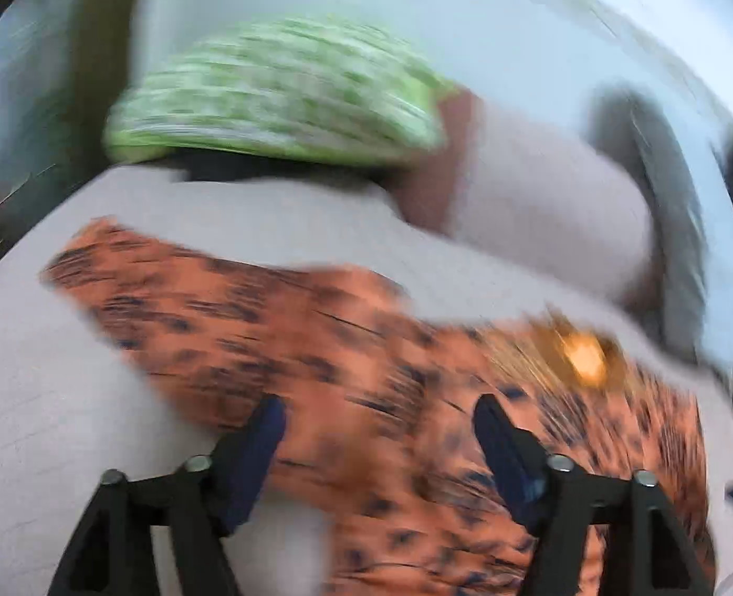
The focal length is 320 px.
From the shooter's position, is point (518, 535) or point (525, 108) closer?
point (518, 535)

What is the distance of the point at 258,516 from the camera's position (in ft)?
0.515

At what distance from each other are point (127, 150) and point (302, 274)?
463mm

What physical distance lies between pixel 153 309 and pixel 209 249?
0.099 meters

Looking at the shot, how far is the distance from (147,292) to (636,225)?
0.722m

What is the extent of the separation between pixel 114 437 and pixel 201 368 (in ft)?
0.304

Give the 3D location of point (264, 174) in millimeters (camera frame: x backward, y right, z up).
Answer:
(-458, -158, 191)

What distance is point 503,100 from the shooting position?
573mm

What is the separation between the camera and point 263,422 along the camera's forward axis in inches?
3.45

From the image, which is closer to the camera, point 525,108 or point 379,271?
point 379,271

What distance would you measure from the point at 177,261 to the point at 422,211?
34.9cm

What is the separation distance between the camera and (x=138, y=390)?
19.5 cm

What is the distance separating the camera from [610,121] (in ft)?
1.647

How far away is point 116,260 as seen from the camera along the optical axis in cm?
28.2

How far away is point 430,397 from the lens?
0.729 feet

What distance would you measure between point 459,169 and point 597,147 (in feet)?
1.438

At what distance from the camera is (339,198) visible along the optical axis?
1.501 ft

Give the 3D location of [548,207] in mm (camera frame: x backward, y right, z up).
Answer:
(-437, 285, 145)

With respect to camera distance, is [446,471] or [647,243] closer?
[446,471]

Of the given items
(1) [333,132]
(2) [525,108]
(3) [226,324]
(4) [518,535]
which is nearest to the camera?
(4) [518,535]

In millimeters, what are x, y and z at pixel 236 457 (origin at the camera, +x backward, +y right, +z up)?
(-72, -34, -41)

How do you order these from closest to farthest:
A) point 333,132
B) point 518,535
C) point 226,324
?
point 518,535 → point 226,324 → point 333,132

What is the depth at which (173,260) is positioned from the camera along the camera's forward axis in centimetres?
29.7
